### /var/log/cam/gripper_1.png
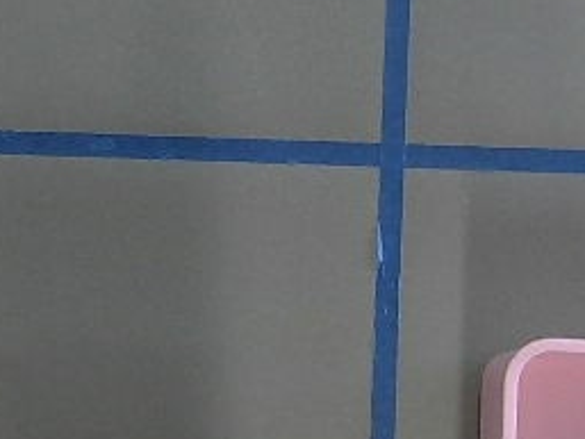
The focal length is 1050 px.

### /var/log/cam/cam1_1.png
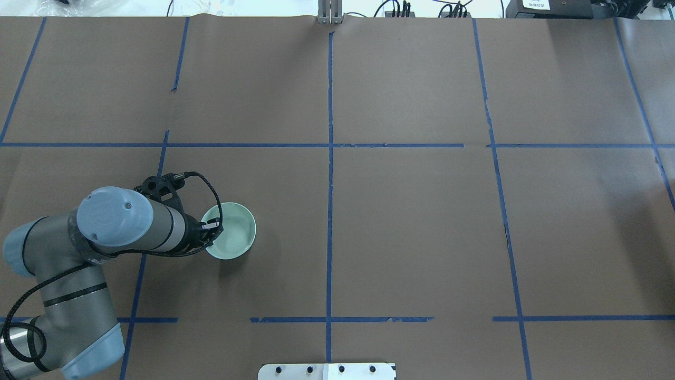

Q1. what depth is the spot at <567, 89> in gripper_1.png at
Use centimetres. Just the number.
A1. 43.7

